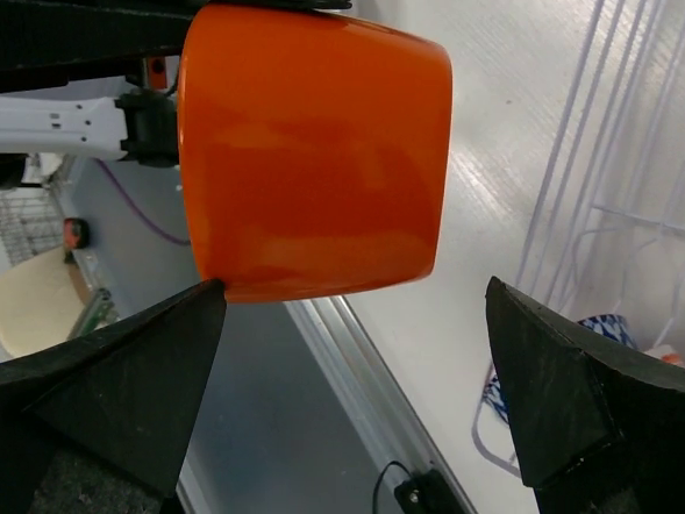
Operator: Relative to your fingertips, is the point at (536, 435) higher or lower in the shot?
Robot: lower
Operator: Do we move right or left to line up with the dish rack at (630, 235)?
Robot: right
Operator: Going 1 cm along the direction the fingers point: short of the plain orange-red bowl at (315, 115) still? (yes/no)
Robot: yes
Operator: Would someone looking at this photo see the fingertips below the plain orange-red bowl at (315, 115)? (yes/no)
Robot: yes
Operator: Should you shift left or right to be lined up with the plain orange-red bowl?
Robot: left
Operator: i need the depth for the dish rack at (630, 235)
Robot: 36.5 cm
